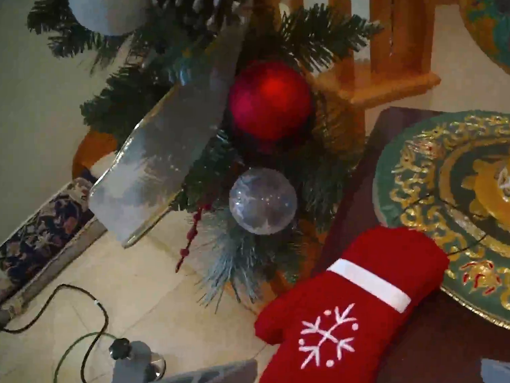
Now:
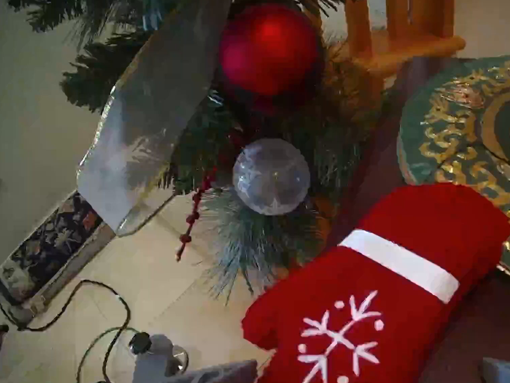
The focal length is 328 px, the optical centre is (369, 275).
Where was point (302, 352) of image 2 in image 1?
[301, 344]
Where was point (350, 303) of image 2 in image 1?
[335, 311]
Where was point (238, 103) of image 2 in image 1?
[241, 142]
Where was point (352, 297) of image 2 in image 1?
[337, 307]
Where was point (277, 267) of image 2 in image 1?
[261, 280]
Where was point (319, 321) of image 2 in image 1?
[313, 323]
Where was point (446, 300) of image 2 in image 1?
[401, 311]
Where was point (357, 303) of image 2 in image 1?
[340, 311]
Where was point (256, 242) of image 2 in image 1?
[246, 257]
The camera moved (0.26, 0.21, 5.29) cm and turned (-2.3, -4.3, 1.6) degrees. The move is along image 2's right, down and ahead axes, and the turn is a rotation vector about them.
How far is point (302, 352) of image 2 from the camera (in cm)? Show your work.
Same point in image 1: (301, 344)
Lens distortion: small
Corrected for the turn = (301, 344) rotated by (2.3, 4.3, -1.6) degrees = (328, 331)
Disparity in x = 328 - 302 = 26 px
Pixels from centre = 328 - 369 = -41 px
Depth = (focal length * move right - pixels from centre * move ahead) / disparity = (328 * 0.26 - (-41) * 5.29) / 26 = (85.28 - (-216.89)) / 26 = 302.17 / 26 = 11.6 cm
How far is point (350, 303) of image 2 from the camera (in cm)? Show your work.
Same point in image 1: (335, 311)
Lens distortion: small
Corrected for the turn = (335, 311) rotated by (2.3, 4.3, -1.6) degrees = (361, 298)
Disparity in x = 361 - 350 = 11 px
Pixels from centre = 361 - 369 = -8 px
Depth = (focal length * move right - pixels from centre * move ahead) / disparity = (328 * 0.26 - (-8) * 5.29) / 11 = (85.28 - (-42.32)) / 11 = 127.6 / 11 = 11.6 cm
